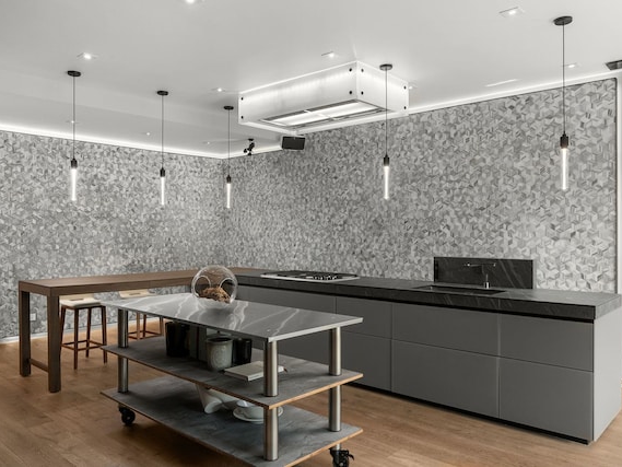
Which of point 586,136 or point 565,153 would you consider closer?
point 565,153

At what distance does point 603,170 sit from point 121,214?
5.90m

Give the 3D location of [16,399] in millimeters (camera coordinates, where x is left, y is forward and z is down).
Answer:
(2405, 4008, 1359)

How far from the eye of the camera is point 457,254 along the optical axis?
527 cm

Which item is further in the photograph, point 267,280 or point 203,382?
point 267,280

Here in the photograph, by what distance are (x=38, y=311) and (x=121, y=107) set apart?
2964 mm

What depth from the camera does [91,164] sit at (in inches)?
263

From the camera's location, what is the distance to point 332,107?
14.1ft

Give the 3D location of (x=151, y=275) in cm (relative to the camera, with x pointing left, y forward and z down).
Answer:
(175, 539, 45)

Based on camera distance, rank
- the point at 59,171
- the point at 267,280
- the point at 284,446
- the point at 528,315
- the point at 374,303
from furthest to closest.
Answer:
the point at 59,171
the point at 267,280
the point at 374,303
the point at 528,315
the point at 284,446

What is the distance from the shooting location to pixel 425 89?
4.90 metres

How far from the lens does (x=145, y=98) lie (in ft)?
17.3

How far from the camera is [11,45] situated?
12.1ft

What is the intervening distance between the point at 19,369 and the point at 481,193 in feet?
16.3

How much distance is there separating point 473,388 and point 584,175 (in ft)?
7.51

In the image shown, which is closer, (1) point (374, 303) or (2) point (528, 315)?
(2) point (528, 315)

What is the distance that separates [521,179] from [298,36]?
266cm

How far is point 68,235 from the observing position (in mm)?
6462

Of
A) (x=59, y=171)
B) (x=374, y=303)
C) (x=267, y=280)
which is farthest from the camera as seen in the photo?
(x=59, y=171)

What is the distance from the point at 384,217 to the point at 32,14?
402 centimetres

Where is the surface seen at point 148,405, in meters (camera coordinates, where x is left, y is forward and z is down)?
(1.08, 3.25, 1.14)

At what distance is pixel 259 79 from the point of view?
4.53m

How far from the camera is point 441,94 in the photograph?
509 cm
